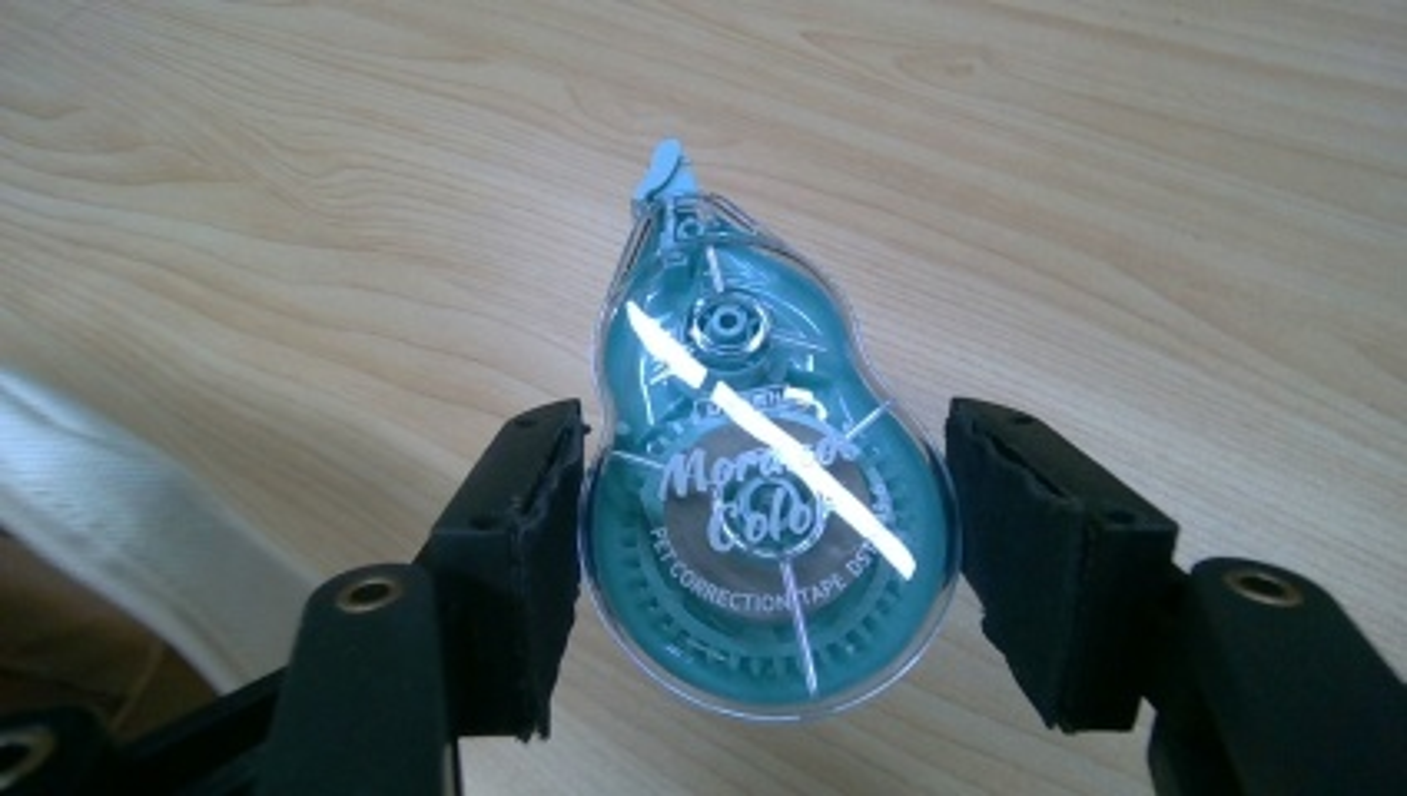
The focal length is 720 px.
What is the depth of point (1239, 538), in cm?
17.2
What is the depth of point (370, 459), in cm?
21.3
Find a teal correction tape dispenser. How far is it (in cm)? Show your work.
Pixel: (761, 499)
Edge pixels: (614, 281), (865, 699)
Apparent span = √((865 - 614)² + (699 - 281)²) = 488 px
True span ≈ 5.8 cm
Depth = focal length · true span / apparent span = 720 · 5.8 / 488 = 8.6 cm
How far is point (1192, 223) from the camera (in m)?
0.21
